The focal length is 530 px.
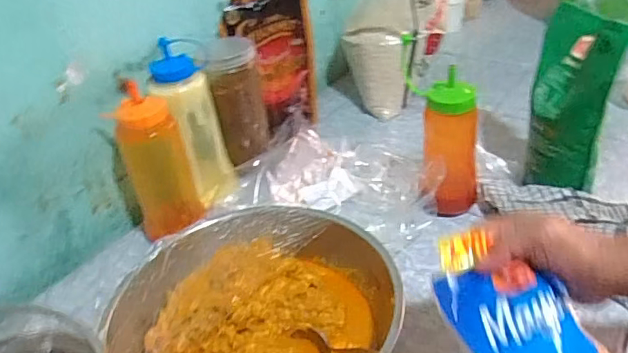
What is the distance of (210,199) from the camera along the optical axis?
2.613 feet

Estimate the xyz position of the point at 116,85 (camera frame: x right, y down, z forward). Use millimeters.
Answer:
(-265, -122, 715)

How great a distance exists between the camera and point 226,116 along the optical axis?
2.650ft

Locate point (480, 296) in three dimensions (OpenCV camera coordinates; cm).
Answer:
(12.9, 9.3, 41.3)

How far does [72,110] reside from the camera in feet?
2.224

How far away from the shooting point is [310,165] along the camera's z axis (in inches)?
32.21

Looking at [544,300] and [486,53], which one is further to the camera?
[486,53]

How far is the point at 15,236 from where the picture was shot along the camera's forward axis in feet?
2.167

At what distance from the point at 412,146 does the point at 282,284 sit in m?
0.407

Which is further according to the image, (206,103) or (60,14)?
(206,103)

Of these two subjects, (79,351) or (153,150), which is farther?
(153,150)

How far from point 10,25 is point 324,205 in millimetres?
444

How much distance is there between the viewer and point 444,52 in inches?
44.29

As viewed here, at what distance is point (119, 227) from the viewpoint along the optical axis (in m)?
0.792

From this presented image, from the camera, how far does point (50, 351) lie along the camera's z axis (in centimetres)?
50.5

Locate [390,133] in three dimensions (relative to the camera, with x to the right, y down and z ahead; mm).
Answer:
(133, -75, 925)

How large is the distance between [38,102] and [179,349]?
341 millimetres

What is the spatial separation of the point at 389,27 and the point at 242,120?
316 millimetres

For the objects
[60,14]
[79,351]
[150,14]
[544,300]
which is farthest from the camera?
[150,14]

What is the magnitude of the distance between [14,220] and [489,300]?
0.562 m

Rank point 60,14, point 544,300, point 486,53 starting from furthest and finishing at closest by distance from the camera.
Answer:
point 486,53 > point 60,14 > point 544,300

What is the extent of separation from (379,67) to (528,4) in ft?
2.185

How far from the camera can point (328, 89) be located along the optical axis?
110.4 cm
